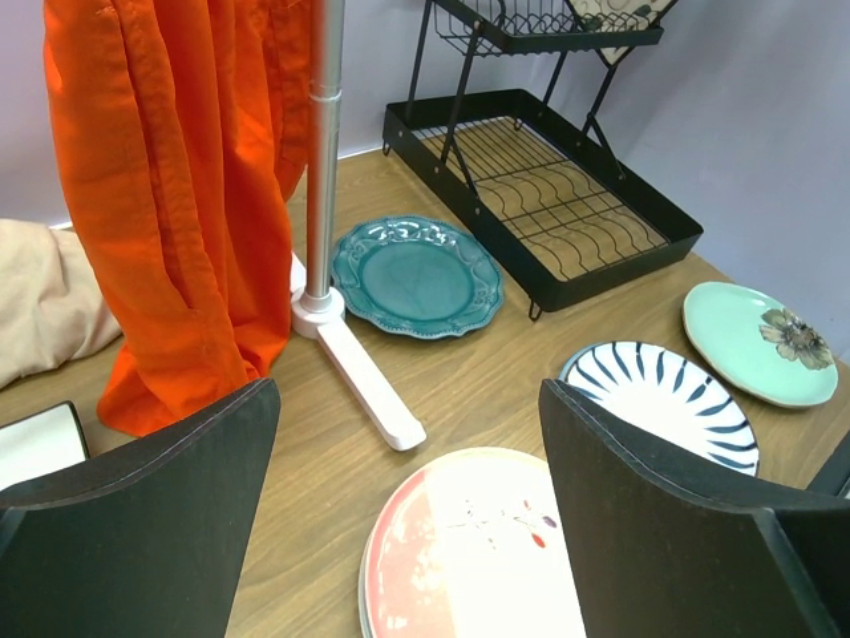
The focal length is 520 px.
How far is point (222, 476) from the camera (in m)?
0.109
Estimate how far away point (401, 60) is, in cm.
72.4
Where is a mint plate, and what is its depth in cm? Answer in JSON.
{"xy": [760, 342], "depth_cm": 66.2}
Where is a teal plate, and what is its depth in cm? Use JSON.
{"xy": [416, 273], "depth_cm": 62.6}
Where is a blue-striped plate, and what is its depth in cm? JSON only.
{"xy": [658, 399], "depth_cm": 55.7}
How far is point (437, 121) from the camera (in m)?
0.820
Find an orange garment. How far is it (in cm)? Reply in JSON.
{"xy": [174, 198], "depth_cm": 23.2}
